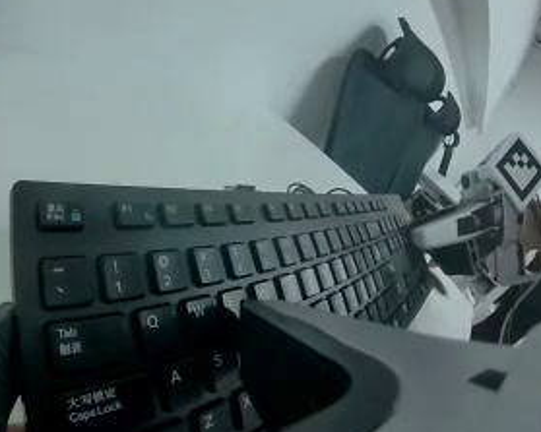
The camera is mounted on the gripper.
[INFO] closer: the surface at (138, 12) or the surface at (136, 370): The surface at (136, 370)
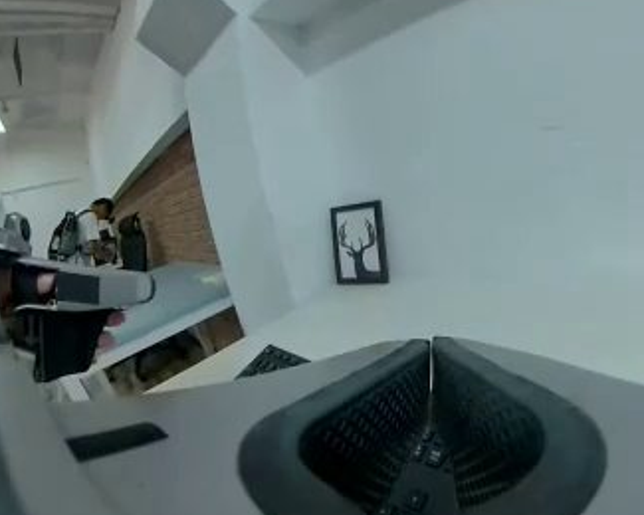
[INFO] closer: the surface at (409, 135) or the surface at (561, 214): The surface at (561, 214)
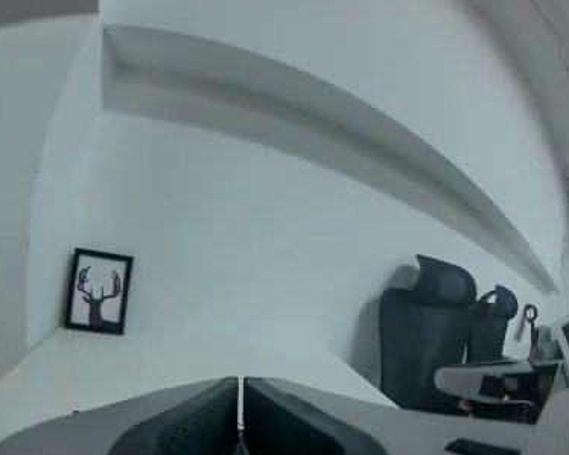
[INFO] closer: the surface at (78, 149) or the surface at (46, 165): The surface at (46, 165)
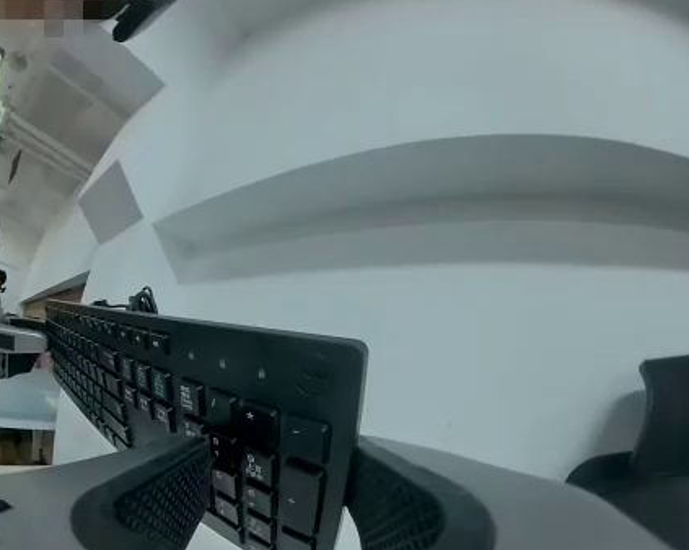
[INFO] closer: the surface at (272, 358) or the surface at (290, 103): The surface at (272, 358)
